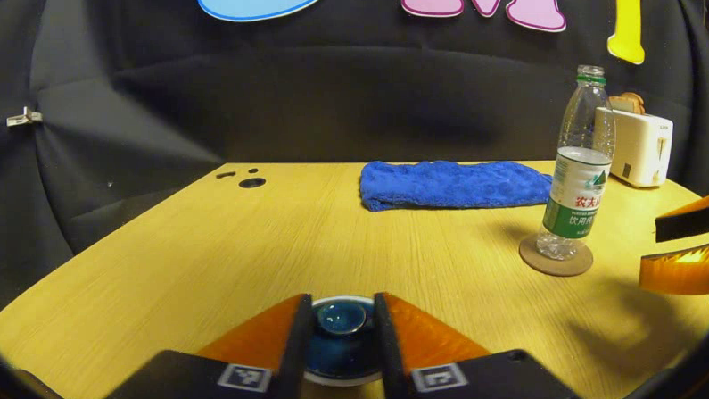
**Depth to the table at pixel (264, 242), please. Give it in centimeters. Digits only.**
32.7

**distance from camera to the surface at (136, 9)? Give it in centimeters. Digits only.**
35.1

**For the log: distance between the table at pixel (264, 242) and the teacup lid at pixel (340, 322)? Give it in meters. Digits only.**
0.218

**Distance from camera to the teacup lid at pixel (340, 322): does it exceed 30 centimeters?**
No

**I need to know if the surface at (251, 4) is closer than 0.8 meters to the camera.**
Yes

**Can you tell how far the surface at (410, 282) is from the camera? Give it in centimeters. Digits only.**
25.3

